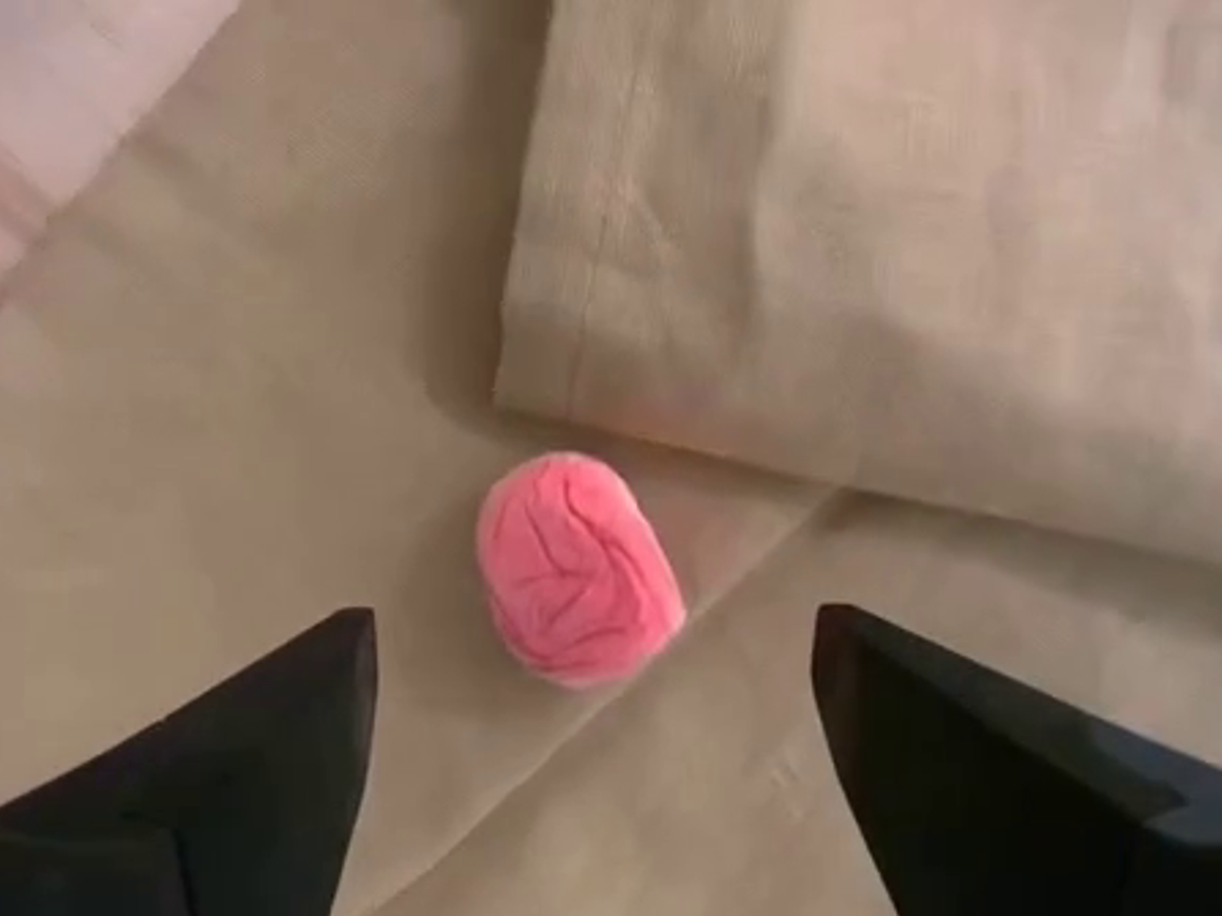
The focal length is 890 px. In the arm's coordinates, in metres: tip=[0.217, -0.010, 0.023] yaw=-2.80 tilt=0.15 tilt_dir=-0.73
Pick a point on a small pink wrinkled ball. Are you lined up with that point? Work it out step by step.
Small pink wrinkled ball: at (575, 567)
Where the gripper would land: (606, 583)
Offset right in the image ≈ -0.004 m
Offset up in the image ≈ 0.003 m
Image right, in the arm's axes = (cos(yaw), sin(yaw)) = (cos(-2.80), sin(-2.80)) = (-0.942, -0.335)
Image up, in the arm's axes = (-sin(yaw), cos(yaw)) = (0.335, -0.942)
Move = offset right * image right + offset up * image up = -0.004 * (-0.942, -0.335) + 0.003 * (0.335, -0.942) = (0.005, -0.001) m
New position = tip + move = (0.217, -0.010) + (0.005, -0.001) = (0.222, -0.011) m
Distance to move = sqrt(0.005^2 + (-0.001)^2) = 0.005 m
Lined up (within 0.02 m)? 0.005 < 0.02, so yes
